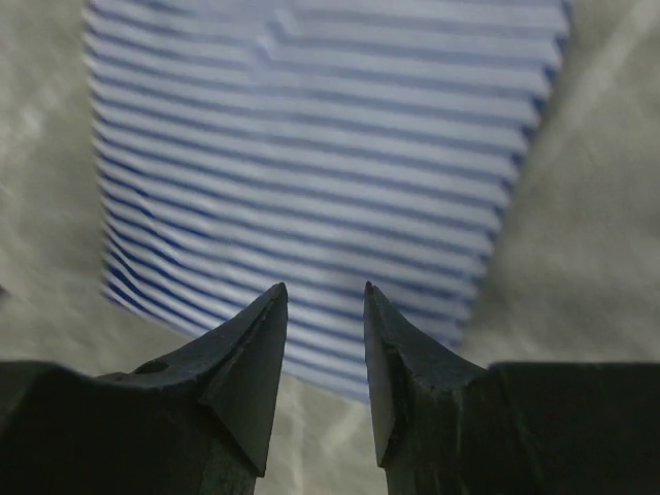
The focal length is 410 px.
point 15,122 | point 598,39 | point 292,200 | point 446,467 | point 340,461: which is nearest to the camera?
point 446,467

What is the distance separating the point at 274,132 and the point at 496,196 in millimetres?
110

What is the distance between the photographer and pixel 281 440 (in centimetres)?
24.3

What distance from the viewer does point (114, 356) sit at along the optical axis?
275 millimetres

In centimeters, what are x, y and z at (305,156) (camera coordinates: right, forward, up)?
(-1.6, 20.0, 4.4)

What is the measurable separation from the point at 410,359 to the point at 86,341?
281 millimetres

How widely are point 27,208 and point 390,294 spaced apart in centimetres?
25.3

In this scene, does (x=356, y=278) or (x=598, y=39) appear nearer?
(x=598, y=39)

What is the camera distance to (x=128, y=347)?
0.27 metres

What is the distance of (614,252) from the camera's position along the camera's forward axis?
16.6 cm

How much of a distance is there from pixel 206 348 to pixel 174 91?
17.6 centimetres

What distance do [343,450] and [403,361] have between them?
0.583 ft

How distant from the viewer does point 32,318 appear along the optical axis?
295mm

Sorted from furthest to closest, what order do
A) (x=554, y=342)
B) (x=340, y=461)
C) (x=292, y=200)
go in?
1. (x=340, y=461)
2. (x=292, y=200)
3. (x=554, y=342)

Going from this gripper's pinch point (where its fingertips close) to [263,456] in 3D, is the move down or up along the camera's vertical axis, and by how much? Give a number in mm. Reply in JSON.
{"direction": "down", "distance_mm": 38}

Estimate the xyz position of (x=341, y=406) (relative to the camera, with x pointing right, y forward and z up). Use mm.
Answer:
(2, 224, -89)

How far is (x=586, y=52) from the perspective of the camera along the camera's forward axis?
15.5 centimetres

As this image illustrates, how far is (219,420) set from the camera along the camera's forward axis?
6.9 centimetres

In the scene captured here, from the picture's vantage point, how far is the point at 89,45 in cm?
22.9

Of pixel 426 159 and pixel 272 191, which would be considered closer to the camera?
pixel 426 159

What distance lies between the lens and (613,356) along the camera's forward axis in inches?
6.84

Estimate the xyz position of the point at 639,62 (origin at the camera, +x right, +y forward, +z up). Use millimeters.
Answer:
(113, 150, 69)

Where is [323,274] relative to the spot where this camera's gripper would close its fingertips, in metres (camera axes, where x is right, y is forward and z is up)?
(-0.002, 0.061, 0.003)

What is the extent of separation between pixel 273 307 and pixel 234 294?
116 mm

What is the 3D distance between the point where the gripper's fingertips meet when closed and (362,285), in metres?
0.06

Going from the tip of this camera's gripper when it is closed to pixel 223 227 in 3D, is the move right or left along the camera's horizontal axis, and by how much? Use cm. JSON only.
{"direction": "left", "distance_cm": 5.8}

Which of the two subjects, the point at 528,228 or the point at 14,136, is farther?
the point at 14,136
